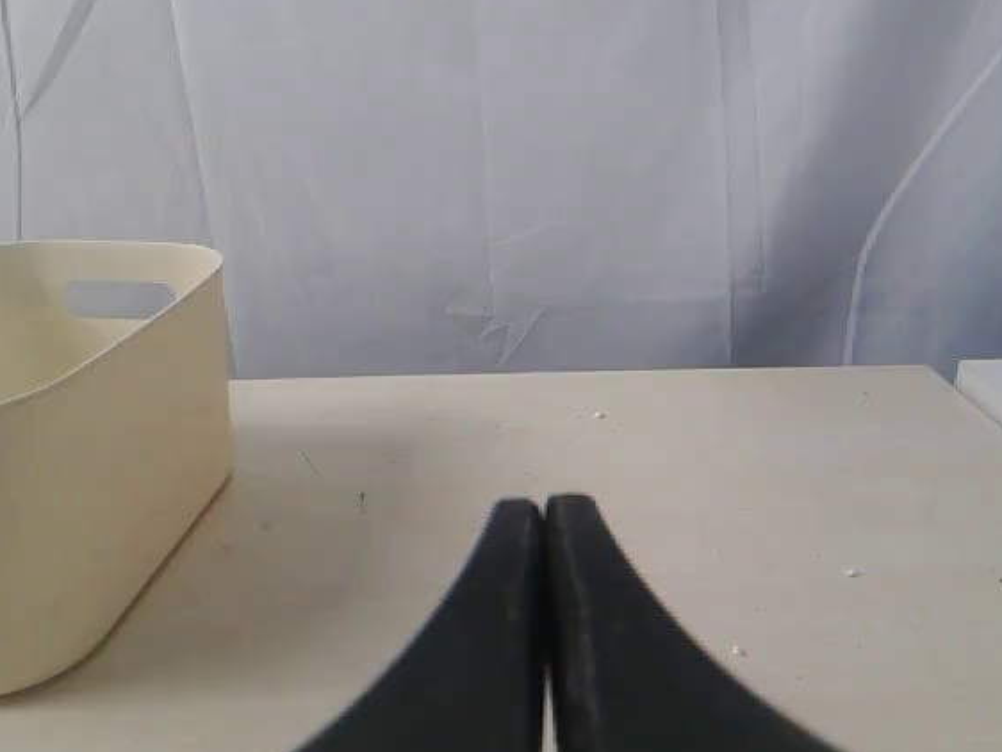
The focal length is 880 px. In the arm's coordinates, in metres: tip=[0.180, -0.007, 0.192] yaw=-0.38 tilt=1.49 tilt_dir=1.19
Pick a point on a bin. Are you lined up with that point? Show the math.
Bin: at (75, 453)
Spot straight below the gripper: below the picture
Gap right in the picture ≈ -0.190 m
Gap up in the picture ≈ 0.221 m
Picture right, in the arm's axes = (cos(yaw), sin(yaw)) = (cos(-0.38), sin(-0.38)) = (0.929, -0.371)
Picture up, in the arm's axes = (-sin(yaw), cos(yaw)) = (0.371, 0.929)
Move = gap right × picture right + gap up × picture up = -0.190 × (0.929, -0.371) + 0.221 × (0.371, 0.929) = (-0.095, 0.276) m
Goal = tip + move = (0.180, -0.007) + (-0.095, 0.276) = (0.085, 0.269) m
Length of the move = √((-0.095)² + 0.276²) = 0.292 m
Lined up (within 0.02 m)? 0.292 ≥ 0.02, so no
